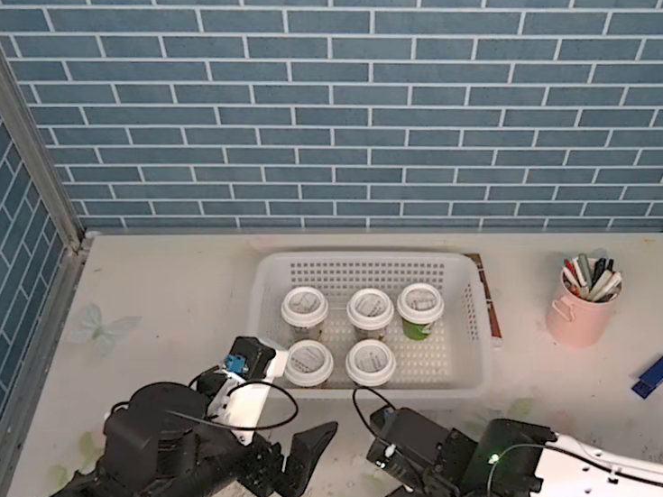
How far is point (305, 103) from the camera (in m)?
1.063
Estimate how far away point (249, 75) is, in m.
1.019
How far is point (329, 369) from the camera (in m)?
0.950
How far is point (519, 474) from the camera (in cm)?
53.5
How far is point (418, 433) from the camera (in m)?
0.607
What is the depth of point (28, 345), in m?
1.126
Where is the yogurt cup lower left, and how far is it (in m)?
(305, 308), 1.023 m
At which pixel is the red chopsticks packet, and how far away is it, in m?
(496, 320), 1.094 m
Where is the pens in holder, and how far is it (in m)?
(599, 280), 1.026 m
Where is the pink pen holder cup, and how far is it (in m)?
(578, 317), 1.014 m
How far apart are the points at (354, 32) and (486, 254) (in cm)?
45.4
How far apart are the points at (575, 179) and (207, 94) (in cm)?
64.9
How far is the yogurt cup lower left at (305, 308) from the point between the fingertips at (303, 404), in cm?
34.4
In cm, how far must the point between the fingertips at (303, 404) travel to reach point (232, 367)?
14.8
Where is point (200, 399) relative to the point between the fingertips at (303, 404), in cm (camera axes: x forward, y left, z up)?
-16.6, 6.6, 3.3
